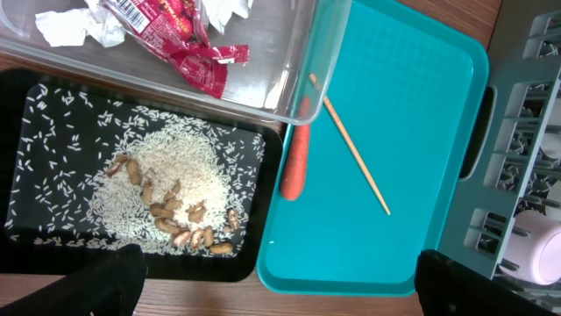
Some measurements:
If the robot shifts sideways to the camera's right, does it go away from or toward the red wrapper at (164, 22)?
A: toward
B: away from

B

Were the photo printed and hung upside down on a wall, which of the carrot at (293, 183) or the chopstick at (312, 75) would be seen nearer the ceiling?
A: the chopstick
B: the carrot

B

